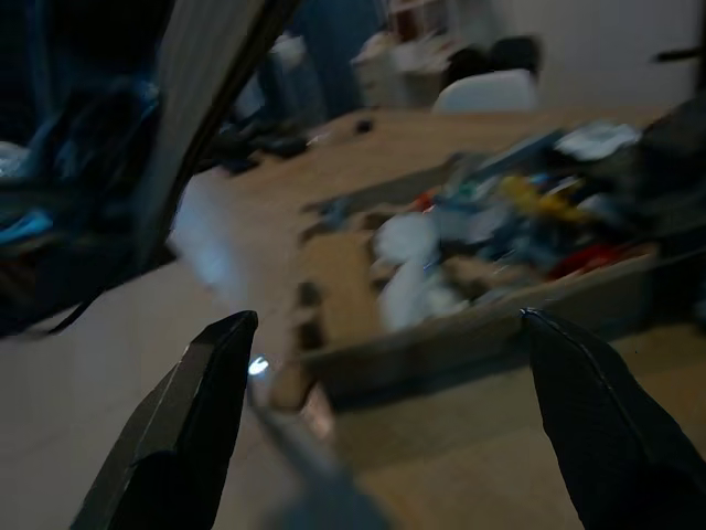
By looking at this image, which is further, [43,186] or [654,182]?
[654,182]

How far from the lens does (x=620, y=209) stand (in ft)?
0.911

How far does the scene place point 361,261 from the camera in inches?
13.24

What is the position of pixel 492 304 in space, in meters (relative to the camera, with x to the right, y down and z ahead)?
(0.076, 0.024, 0.241)

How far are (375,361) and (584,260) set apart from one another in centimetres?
14.8

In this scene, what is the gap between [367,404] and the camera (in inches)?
10.41

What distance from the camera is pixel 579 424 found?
80 mm

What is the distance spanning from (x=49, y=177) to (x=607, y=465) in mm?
195

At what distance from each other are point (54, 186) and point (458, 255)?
24.7 cm

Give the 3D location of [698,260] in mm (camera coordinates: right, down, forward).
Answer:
(193, 0, 246)

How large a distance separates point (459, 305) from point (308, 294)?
10.5 centimetres

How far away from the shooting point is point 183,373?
0.261 ft

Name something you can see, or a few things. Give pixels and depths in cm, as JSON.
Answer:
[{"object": "tray", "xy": [441, 343], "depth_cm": 24.4}]

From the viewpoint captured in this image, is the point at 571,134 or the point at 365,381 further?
the point at 571,134

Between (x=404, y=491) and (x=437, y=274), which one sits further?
(x=437, y=274)

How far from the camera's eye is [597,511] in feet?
0.240

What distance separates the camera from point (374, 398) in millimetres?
263

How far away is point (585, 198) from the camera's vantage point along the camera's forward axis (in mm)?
299
